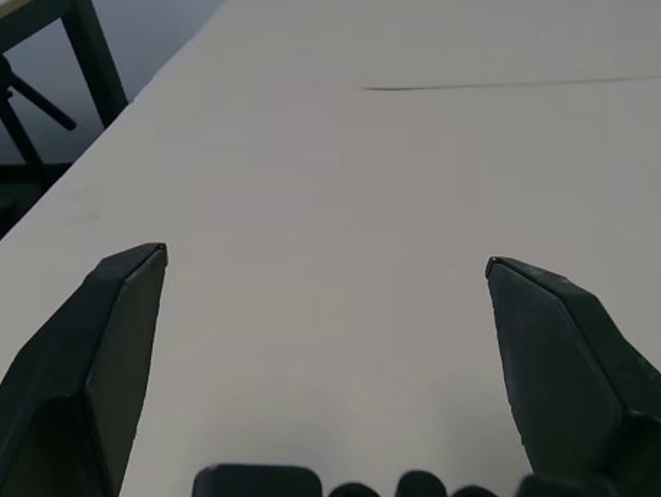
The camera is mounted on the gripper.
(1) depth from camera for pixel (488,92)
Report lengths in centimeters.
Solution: About 36 cm.
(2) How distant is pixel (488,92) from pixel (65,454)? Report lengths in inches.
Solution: About 13 in.
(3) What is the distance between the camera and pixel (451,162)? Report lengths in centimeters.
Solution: About 30 cm.
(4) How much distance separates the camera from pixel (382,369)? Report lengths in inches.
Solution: About 8 in.
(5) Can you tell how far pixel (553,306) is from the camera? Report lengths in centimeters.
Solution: About 10 cm.
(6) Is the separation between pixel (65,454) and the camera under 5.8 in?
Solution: Yes.
